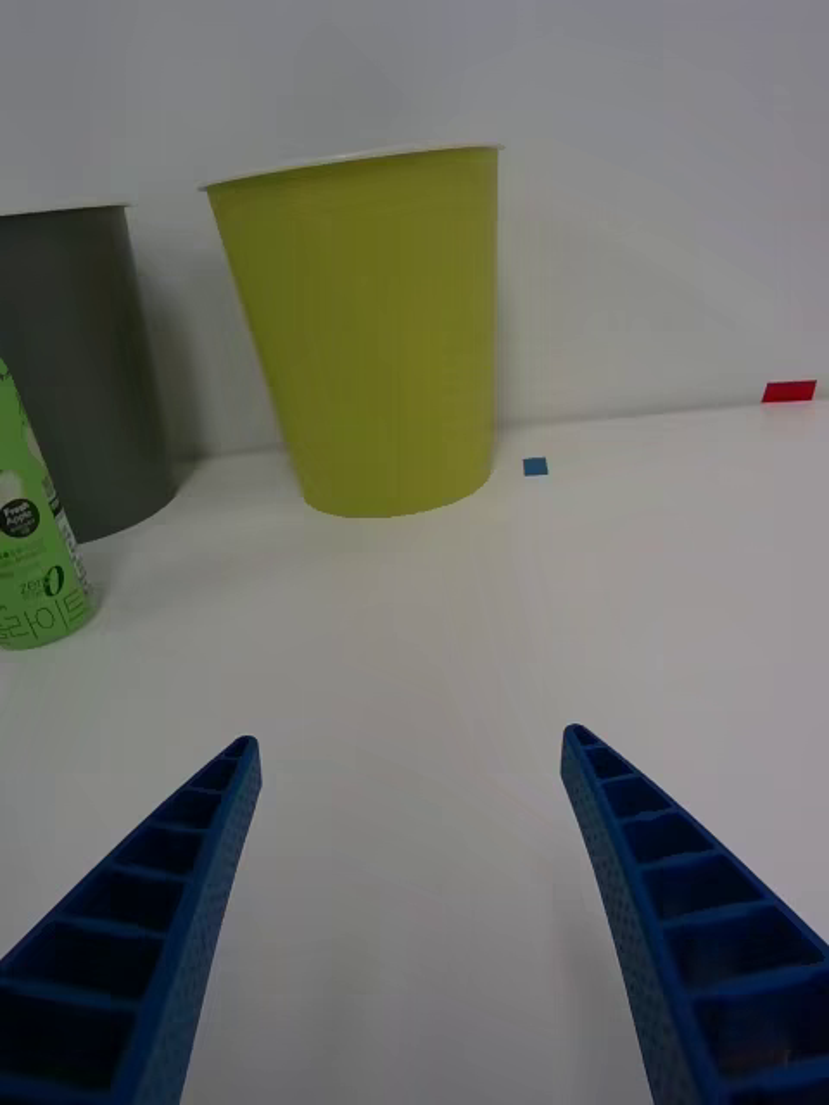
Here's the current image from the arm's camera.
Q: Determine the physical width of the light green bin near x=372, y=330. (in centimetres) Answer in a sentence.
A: Side to side, the width of the light green bin near x=372, y=330 is about 16.9 centimetres.
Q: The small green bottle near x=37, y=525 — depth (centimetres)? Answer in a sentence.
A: The small green bottle near x=37, y=525 is at a depth of 37.1 centimetres.
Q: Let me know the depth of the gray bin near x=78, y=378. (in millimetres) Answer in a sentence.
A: The gray bin near x=78, y=378 has a depth from the camera of 472 millimetres.
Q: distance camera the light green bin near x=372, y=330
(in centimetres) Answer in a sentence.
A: The light green bin near x=372, y=330 appears at a camera distance of 42.4 centimetres.
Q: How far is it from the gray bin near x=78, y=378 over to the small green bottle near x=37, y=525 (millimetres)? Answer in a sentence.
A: The small green bottle near x=37, y=525 lies at a distance from the gray bin near x=78, y=378 of about 150 millimetres.
